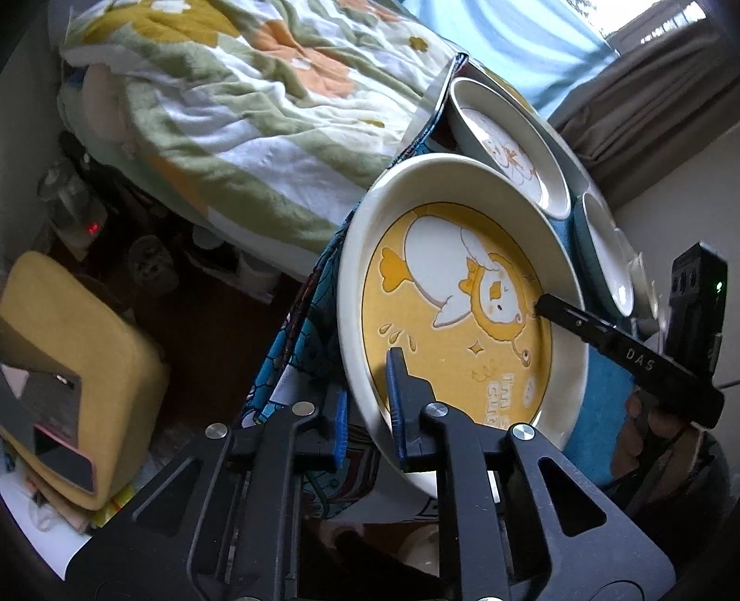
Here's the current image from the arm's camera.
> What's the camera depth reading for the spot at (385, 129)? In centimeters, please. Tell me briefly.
Maybe 45.4 centimetres.
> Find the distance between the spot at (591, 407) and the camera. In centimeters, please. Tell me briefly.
Estimated at 21.3 centimetres.
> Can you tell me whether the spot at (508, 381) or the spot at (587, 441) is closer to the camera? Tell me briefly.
I'd say the spot at (508, 381).
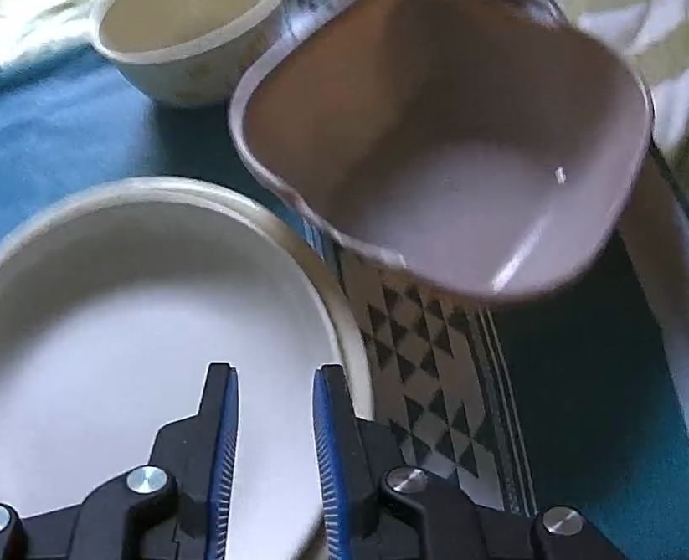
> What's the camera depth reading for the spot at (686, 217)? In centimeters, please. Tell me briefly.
Maybe 17.3 centimetres.
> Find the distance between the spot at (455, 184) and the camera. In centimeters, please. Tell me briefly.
Estimated at 23.4 centimetres.
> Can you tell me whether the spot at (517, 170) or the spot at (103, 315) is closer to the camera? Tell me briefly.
I'd say the spot at (103, 315).
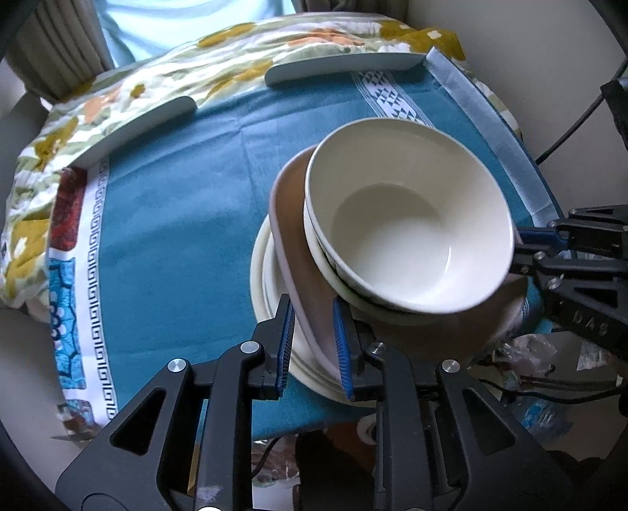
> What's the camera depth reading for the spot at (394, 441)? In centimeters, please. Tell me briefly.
Maybe 4.0 centimetres.
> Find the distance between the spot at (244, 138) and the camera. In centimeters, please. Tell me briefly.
Estimated at 26.1 centimetres.
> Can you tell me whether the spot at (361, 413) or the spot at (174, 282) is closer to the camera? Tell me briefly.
I'd say the spot at (361, 413).
